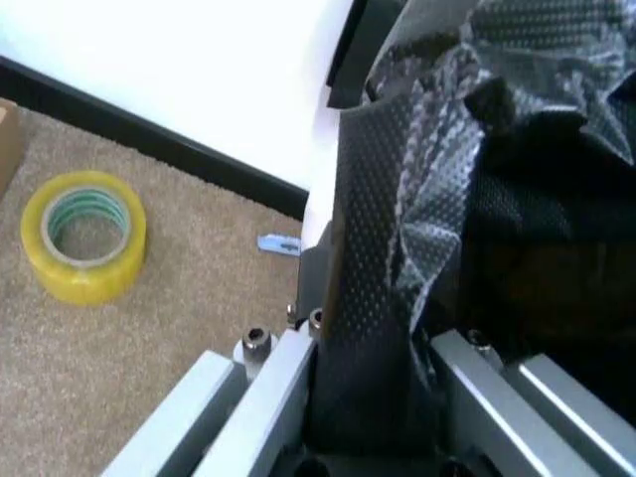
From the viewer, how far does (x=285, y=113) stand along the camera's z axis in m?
0.446

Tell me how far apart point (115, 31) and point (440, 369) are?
0.453 m

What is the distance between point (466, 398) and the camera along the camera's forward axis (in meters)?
0.071

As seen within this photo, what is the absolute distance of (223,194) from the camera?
20.94 inches

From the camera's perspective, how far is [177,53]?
394mm

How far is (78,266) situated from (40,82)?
208mm

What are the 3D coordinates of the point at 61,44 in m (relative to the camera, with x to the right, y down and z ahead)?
(-0.313, -0.182, 0.392)

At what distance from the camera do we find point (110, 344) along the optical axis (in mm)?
378

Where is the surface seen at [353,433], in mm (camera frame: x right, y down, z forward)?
(9, 36, 80)

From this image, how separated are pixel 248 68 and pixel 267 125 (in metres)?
0.070

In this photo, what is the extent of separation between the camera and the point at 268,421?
65mm

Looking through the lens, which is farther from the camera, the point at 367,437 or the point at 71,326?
the point at 71,326

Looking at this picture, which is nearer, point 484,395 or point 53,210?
point 484,395

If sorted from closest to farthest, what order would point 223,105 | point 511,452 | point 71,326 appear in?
point 511,452 → point 71,326 → point 223,105

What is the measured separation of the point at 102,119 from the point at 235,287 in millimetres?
258

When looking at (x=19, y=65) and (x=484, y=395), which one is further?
(x=19, y=65)

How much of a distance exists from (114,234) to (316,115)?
299 millimetres

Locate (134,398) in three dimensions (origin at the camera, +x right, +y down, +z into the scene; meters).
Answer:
(-0.207, 0.135, 0.365)

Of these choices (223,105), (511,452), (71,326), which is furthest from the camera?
(223,105)

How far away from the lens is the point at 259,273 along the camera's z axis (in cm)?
50.5

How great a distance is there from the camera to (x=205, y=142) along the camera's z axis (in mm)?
483

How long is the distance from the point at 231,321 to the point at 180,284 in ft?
0.260

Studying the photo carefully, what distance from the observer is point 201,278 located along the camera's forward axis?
1.510ft
